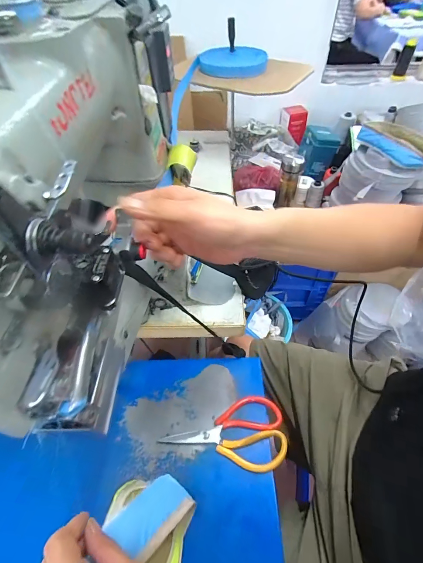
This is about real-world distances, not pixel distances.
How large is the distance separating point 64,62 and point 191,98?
1.069 m

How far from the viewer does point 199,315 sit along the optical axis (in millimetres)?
515

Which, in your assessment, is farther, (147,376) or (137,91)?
(147,376)

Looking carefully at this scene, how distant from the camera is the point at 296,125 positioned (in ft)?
3.735

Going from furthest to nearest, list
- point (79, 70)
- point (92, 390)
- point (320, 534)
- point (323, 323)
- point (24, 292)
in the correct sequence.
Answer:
point (323, 323), point (320, 534), point (92, 390), point (79, 70), point (24, 292)

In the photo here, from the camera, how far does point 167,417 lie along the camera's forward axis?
48.9 cm

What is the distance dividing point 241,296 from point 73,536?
0.380 metres

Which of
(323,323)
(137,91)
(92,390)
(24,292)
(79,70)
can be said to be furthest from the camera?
(323,323)

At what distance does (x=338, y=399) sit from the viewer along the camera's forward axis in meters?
0.544

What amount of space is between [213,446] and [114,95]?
0.489 metres

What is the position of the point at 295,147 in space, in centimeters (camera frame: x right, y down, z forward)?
(34.6, -55.7, 115.7)

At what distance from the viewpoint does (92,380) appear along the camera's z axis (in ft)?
0.905

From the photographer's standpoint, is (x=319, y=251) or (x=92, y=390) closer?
(x=92, y=390)

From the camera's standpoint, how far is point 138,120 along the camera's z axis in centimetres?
32.0

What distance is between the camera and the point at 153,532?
1.067 ft

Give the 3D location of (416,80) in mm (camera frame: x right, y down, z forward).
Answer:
(888, -872, 1188)

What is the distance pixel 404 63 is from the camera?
1151mm

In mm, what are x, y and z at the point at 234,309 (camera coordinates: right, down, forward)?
(42, 50, 525)

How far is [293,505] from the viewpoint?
0.538 meters

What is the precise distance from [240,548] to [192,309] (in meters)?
0.342

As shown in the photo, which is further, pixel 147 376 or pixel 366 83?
pixel 366 83

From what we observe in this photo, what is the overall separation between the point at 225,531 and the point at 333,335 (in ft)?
2.734

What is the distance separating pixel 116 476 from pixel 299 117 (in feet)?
4.164
